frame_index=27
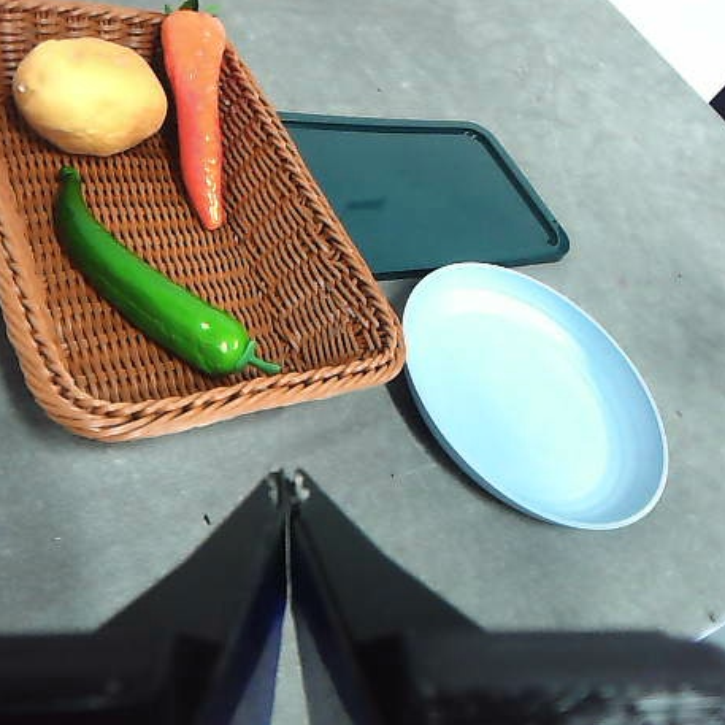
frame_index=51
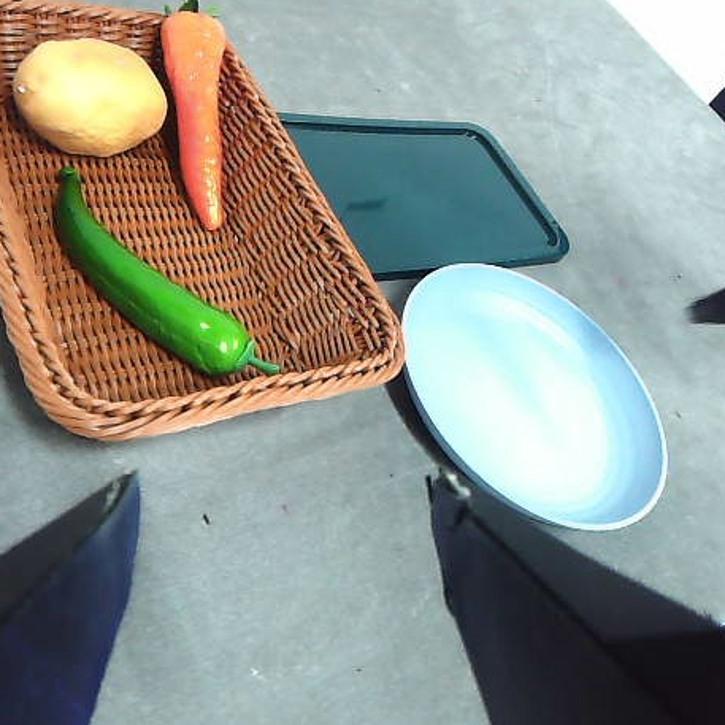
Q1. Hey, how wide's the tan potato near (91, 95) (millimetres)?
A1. 83

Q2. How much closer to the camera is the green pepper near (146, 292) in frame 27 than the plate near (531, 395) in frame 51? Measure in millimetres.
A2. 133

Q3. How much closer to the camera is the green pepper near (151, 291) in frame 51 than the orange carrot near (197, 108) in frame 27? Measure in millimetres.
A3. 76

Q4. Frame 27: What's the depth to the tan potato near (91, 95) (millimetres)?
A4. 393

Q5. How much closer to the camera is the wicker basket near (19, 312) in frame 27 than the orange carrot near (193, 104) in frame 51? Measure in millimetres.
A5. 126

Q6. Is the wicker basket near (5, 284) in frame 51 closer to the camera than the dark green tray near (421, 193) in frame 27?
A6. Yes

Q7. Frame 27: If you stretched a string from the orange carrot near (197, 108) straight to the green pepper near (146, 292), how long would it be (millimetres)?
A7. 140

